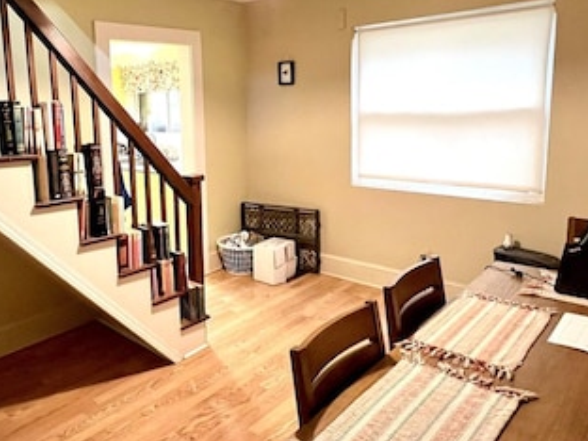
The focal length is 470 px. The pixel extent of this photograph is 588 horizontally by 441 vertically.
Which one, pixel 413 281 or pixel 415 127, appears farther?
pixel 415 127

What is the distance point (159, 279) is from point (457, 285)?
2.02 metres

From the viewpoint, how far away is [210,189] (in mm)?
3834

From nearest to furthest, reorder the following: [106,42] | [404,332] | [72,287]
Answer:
1. [404,332]
2. [72,287]
3. [106,42]

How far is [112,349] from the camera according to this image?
268 cm

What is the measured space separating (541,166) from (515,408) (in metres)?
2.23

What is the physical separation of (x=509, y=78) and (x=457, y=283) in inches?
52.7

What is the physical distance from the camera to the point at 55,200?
6.17ft

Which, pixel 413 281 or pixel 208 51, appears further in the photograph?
pixel 208 51

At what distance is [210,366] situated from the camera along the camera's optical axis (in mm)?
2546

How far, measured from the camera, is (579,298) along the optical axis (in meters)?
1.83

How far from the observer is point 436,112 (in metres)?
3.31

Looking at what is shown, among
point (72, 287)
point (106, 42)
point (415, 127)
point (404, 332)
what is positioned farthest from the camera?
point (415, 127)

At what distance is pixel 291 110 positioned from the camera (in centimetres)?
381

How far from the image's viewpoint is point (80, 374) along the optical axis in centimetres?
240

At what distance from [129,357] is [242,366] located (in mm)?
655

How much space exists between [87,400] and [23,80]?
1.76 metres

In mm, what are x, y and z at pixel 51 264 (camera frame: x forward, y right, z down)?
(1894, -1071, 195)

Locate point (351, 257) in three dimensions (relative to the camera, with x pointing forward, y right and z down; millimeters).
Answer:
(3830, 384, 264)

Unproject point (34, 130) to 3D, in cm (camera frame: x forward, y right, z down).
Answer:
(180, -112, -38)

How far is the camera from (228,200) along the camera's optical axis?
4037 mm

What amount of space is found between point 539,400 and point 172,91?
3663mm
